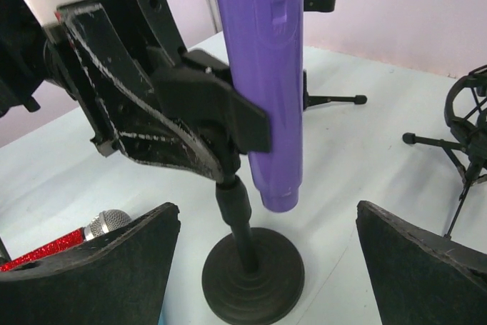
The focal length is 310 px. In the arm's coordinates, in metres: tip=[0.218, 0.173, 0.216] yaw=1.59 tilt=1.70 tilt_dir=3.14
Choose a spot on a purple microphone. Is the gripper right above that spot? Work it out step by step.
Purple microphone: at (262, 23)
Where the gripper would land: below the image
Gap right in the image ≈ 0.010 m
Gap up in the image ≈ 0.023 m
Image right, in the arm's axes = (cos(yaw), sin(yaw)) = (cos(1.59), sin(1.59)) = (-0.019, 1.000)
Image up, in the arm's axes = (-sin(yaw), cos(yaw)) = (-1.000, -0.019)
Move = gap right · image right + gap up · image up = 0.010 · (-0.019, 1.000) + 0.023 · (-1.000, -0.019) = (-0.023, 0.010) m
Goal = tip + move = (0.218, 0.173) + (-0.023, 0.010) = (0.195, 0.183) m
Length of the move = √((-0.023)² + 0.010²) = 0.025 m
Lined up (within 0.02 m)? 0.025 ≥ 0.02, so no
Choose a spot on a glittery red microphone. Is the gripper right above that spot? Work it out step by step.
Glittery red microphone: at (113, 219)
Where the gripper would land: below the image
Gap right in the image ≈ -0.222 m
Gap up in the image ≈ 0.145 m
Image right, in the arm's axes = (cos(yaw), sin(yaw)) = (cos(1.59), sin(1.59)) = (-0.019, 1.000)
Image up, in the arm's axes = (-sin(yaw), cos(yaw)) = (-1.000, -0.019)
Move = gap right · image right + gap up · image up = -0.222 · (-0.019, 1.000) + 0.145 · (-1.000, -0.019) = (-0.141, -0.225) m
Goal = tip + move = (0.218, 0.173) + (-0.141, -0.225) = (0.077, -0.052) m
Length of the move = √((-0.141)² + (-0.225)²) = 0.266 m
Lined up (within 0.02 m)? 0.266 ≥ 0.02, so no
